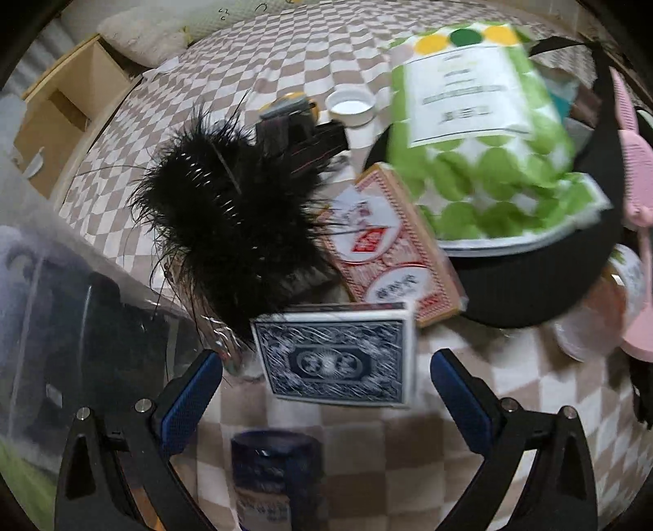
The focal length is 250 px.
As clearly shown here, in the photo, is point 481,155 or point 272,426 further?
point 272,426

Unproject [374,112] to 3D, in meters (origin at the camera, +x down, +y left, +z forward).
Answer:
(-0.171, -0.051, 0.212)

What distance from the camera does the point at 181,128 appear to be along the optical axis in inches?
11.52

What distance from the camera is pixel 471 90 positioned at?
3.27 inches

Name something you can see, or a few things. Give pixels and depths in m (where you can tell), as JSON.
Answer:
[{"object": "dark blue bottle", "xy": [269, 482], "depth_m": 0.100}, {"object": "blue playing-card box", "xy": [335, 360]}, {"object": "red card box", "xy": [388, 245], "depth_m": 0.128}, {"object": "green spotted pack", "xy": [482, 123], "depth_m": 0.083}, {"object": "clear container", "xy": [61, 327]}]

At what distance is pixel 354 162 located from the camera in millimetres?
199

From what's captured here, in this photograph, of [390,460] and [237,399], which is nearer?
[390,460]

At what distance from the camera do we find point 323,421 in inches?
5.85

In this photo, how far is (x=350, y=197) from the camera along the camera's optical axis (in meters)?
0.137

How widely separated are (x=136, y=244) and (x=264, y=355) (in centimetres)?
22.1

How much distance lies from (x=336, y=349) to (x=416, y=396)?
2.56 inches

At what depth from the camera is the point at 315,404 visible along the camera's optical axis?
154mm

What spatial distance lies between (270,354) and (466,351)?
12.5cm

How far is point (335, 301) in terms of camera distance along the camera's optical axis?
170mm

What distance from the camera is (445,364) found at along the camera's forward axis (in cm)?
9.0

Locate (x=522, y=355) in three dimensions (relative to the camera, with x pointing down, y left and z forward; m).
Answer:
(0.053, -0.137, 0.128)

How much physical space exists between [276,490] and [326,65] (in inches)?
18.04

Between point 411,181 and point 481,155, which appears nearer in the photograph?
point 481,155
